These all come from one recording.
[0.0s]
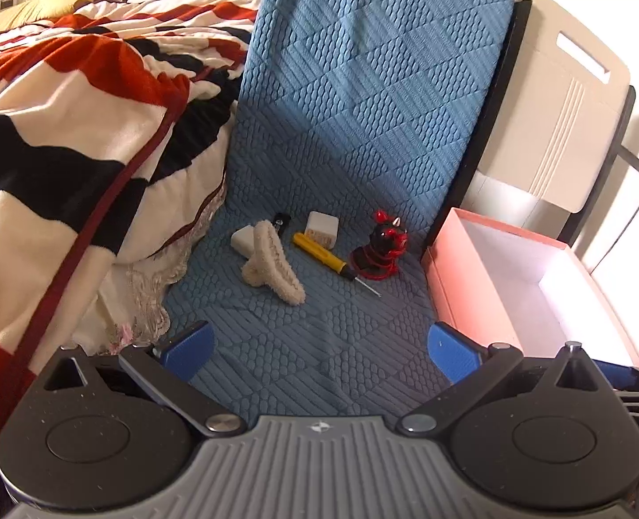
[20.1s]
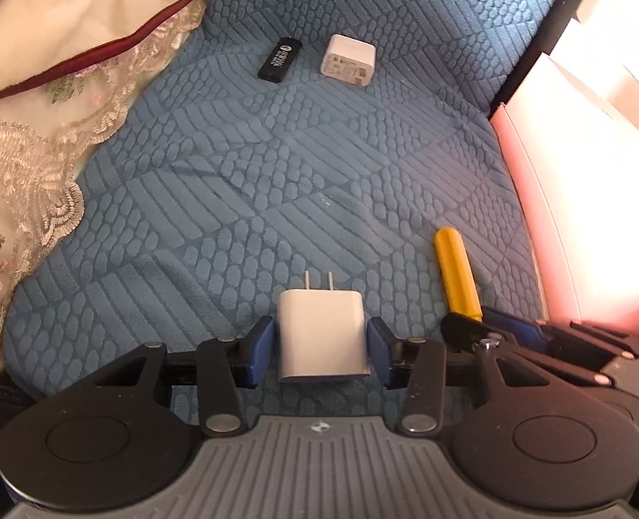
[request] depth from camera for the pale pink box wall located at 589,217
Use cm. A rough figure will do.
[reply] 20cm
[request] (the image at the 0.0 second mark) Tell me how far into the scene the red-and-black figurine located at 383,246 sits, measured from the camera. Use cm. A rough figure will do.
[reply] 48cm
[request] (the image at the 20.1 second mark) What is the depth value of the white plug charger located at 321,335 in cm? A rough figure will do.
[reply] 14cm
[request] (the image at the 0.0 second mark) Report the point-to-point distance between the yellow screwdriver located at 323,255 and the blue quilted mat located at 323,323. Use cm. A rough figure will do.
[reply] 12cm
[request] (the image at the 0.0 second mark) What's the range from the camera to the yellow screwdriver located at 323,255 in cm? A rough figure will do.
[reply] 49cm
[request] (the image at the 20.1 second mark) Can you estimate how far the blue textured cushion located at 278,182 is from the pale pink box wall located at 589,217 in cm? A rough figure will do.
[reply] 24cm
